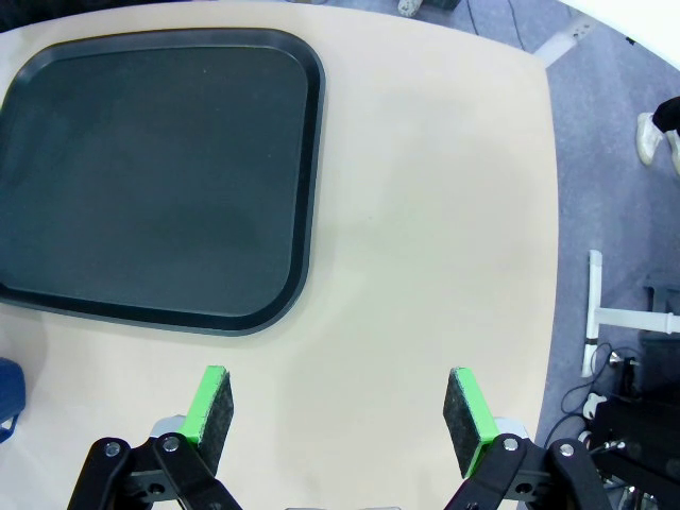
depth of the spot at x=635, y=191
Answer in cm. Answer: 133.3 cm, roughly.
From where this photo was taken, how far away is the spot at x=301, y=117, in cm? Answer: Maybe 31.0 cm.
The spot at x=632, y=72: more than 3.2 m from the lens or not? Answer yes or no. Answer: no
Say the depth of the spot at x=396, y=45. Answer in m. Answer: Depth: 0.327 m.
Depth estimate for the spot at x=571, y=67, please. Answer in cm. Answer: Depth: 132.0 cm.
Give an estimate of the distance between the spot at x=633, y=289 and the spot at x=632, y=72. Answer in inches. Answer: Roughly 44.1 in.
